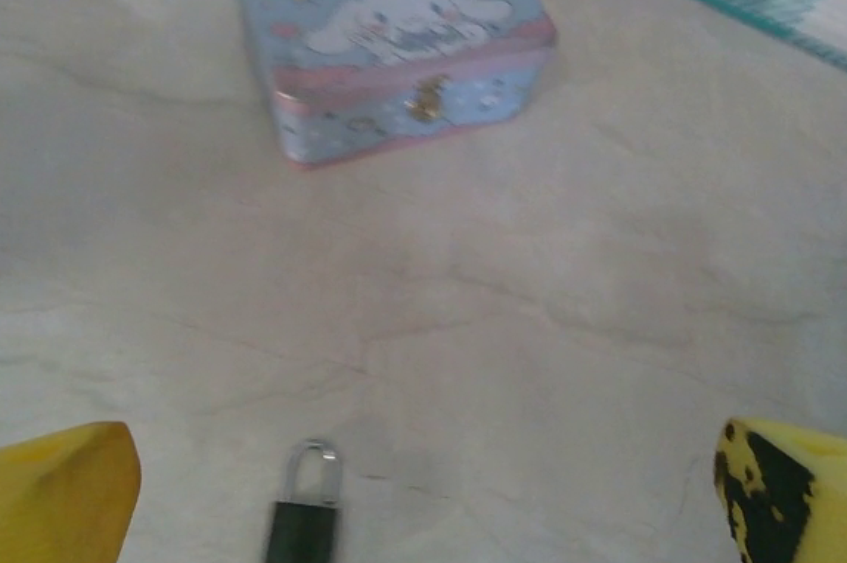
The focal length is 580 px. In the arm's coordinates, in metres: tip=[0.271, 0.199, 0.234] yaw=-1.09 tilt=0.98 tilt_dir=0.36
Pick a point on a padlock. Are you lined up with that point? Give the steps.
Padlock: at (300, 547)
Spot straight below the gripper: (348, 521)
Error right in the image ≈ -0.022 m
Error up in the image ≈ -0.012 m
Image right, in the arm's axes = (cos(yaw), sin(yaw)) = (cos(-1.09), sin(-1.09)) = (0.462, -0.887)
Image up, in the arm's axes = (-sin(yaw), cos(yaw)) = (0.887, 0.462)
Move = error right × image right + error up × image up = -0.022 × (0.462, -0.887) + (-0.012) × (0.887, 0.462) = (-0.021, 0.014) m
New position = tip + move = (0.271, 0.199) + (-0.021, 0.014) = (0.250, 0.213) m
Distance to move = √((-0.021)² + 0.014²) = 0.025 m
Lined up (within 0.02 m)? 0.025 ≥ 0.02, so no
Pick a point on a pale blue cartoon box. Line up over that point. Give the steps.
Pale blue cartoon box: at (399, 31)
Spot straight below the gripper: (348, 521)
Error right in the image ≈ 0.011 m
Error up in the image ≈ 0.247 m
Image right, in the arm's axes = (cos(yaw), sin(yaw)) = (cos(-1.09), sin(-1.09)) = (0.462, -0.887)
Image up, in the arm's axes = (-sin(yaw), cos(yaw)) = (0.887, 0.462)
Move = error right × image right + error up × image up = 0.011 × (0.462, -0.887) + 0.247 × (0.887, 0.462) = (0.224, 0.104) m
New position = tip + move = (0.271, 0.199) + (0.224, 0.104) = (0.495, 0.303) m
Distance to move = √(0.224² + 0.104²) = 0.247 m
Lined up before moving (within 0.02 m)? 0.247 ≥ 0.02, so no
